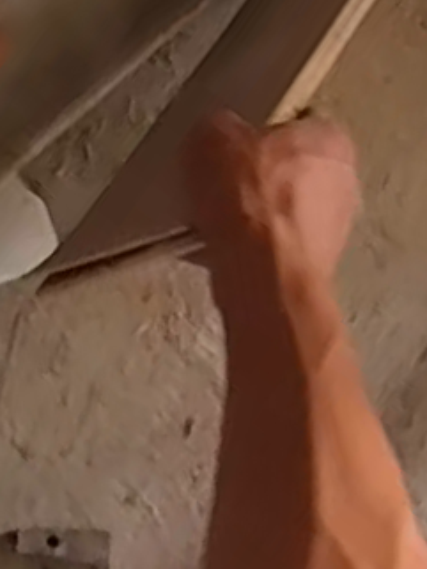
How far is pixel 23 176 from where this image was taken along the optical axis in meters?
0.66

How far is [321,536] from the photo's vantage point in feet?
0.92

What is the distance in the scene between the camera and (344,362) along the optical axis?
1.108 feet

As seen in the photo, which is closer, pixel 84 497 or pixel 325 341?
pixel 325 341

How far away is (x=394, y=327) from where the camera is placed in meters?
0.66

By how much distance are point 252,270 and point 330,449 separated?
3.31 inches

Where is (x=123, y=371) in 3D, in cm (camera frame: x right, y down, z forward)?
(-5.4, 5.1, 63.7)

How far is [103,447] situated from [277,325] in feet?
1.01

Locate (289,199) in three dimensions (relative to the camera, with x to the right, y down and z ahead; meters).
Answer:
(0.028, -0.032, 0.399)

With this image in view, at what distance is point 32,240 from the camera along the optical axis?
2.141ft

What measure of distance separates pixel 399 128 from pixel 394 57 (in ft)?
0.18

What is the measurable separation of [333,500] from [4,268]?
392 millimetres

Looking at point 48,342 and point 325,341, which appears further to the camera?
point 48,342

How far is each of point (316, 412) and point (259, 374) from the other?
0.100 feet

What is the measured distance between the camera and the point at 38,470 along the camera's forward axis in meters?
0.61

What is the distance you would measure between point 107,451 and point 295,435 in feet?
1.10

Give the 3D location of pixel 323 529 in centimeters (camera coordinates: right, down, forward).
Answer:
(2.7, 6.1, 28.1)

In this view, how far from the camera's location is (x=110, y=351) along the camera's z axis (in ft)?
2.09

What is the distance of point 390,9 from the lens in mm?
728

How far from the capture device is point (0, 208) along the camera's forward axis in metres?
0.65
